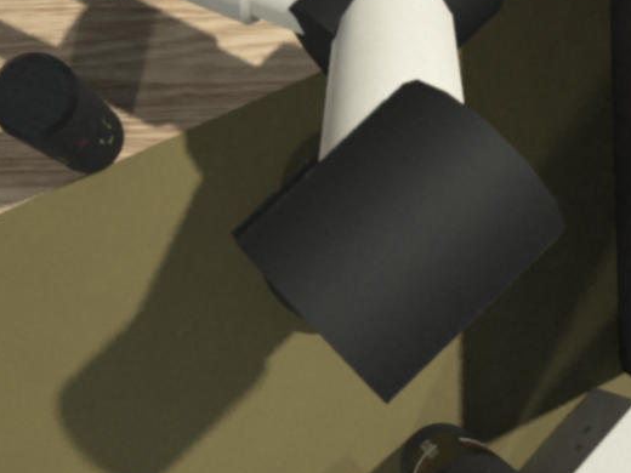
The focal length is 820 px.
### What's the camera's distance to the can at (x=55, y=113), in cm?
I'd estimate 46 centimeters.

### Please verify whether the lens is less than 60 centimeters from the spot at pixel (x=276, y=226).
Yes.

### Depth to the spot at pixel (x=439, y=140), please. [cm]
Maybe 26 centimeters.

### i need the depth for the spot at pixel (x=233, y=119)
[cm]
Looks like 60 centimeters.

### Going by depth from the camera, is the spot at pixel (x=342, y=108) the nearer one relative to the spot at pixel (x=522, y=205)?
No.

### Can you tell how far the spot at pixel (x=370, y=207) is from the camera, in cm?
Estimated at 26 centimeters.

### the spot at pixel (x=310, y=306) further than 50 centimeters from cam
No.

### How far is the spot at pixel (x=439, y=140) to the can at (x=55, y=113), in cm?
It's about 28 centimeters.

